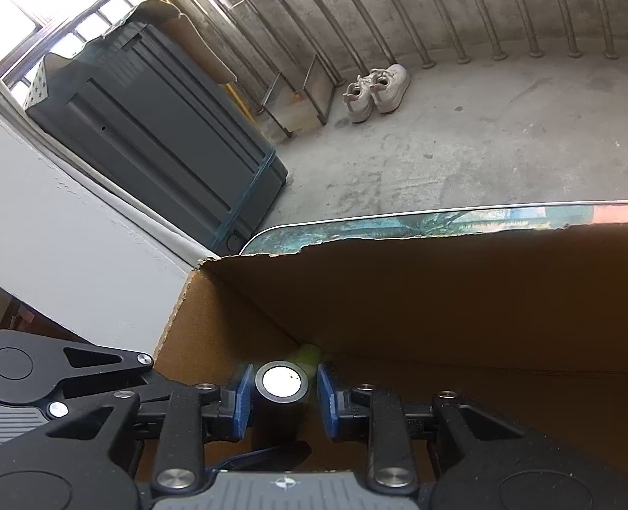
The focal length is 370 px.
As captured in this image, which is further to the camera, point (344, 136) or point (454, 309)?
point (344, 136)

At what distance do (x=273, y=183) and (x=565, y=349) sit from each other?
3.818 feet

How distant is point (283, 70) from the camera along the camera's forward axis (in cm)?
160.0

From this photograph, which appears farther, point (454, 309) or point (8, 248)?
point (8, 248)

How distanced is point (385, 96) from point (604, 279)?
1258 millimetres

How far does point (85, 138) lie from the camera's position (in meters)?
0.754

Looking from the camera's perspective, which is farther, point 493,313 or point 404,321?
point 404,321

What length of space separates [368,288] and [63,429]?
12.8 centimetres

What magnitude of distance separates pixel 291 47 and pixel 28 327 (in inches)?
59.50

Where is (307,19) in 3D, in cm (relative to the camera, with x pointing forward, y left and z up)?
(134.0, 0.9, 99.6)

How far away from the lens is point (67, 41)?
1.056 m

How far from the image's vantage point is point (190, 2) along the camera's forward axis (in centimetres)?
137.0

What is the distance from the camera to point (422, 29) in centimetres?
118.7

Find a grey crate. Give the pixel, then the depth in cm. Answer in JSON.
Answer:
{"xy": [159, 140], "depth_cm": 90.3}

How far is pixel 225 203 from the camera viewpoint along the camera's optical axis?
3.587ft

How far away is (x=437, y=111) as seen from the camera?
110.8 cm

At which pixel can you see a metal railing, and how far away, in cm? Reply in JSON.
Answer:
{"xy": [439, 0], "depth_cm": 103.8}

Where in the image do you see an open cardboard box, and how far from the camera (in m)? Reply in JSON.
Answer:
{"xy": [439, 300], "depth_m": 0.148}

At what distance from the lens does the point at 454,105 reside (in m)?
1.079

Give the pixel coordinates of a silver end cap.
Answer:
(282,392)

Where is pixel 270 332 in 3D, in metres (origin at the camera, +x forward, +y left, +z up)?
(0.231, 0.027, -0.049)
